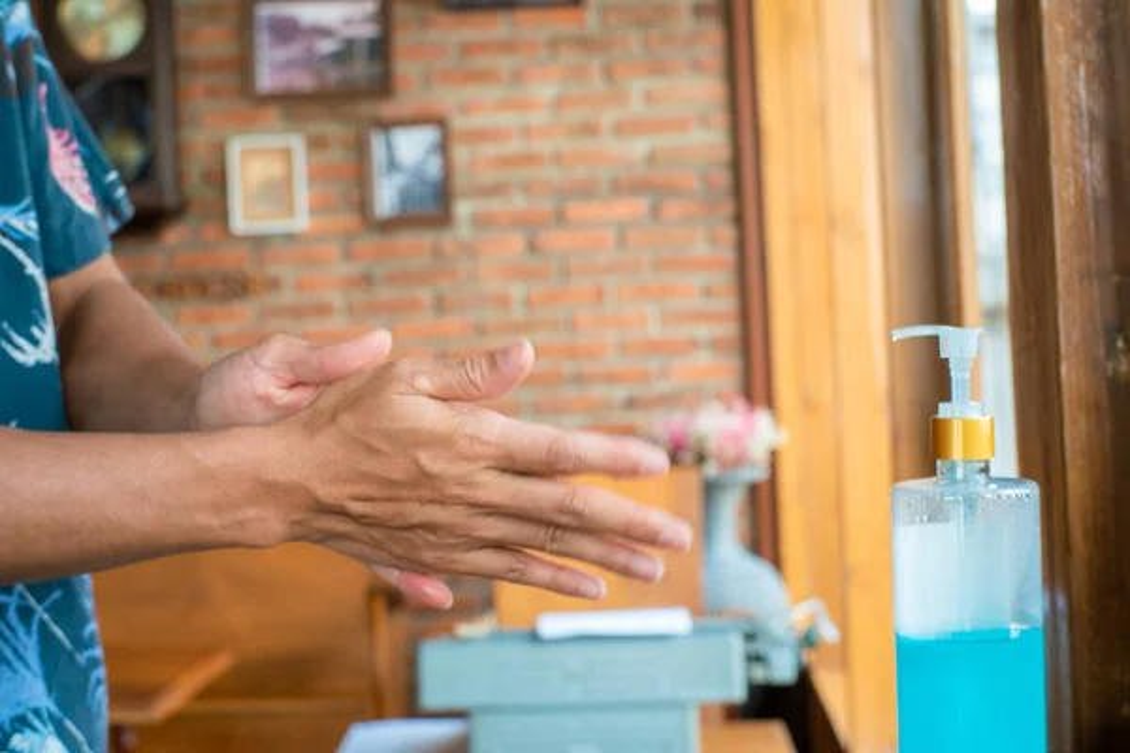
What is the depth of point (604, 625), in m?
1.457
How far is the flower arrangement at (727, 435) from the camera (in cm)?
295.5
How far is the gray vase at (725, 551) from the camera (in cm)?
288.3
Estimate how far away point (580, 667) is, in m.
1.467
